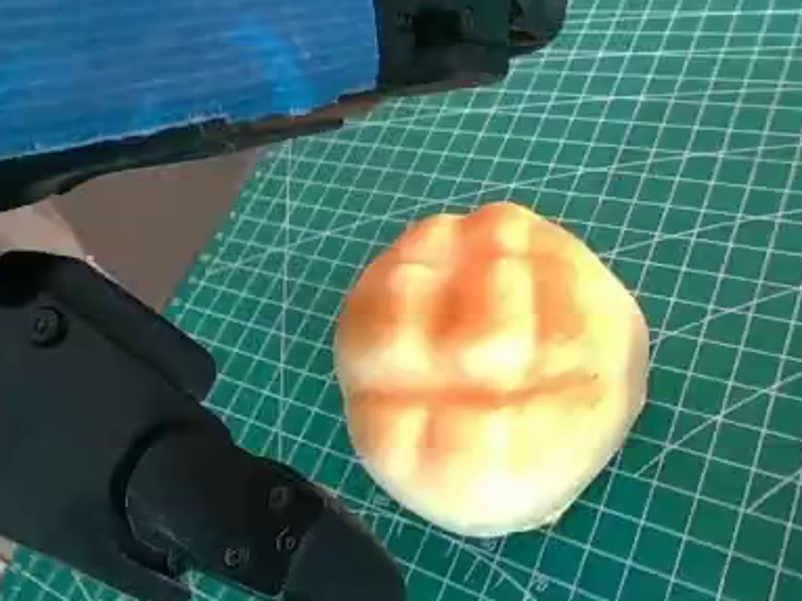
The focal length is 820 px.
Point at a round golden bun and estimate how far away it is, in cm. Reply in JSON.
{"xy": [488, 365], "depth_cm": 18.0}
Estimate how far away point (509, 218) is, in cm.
20.1
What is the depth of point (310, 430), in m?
0.242
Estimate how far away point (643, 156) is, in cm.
24.9
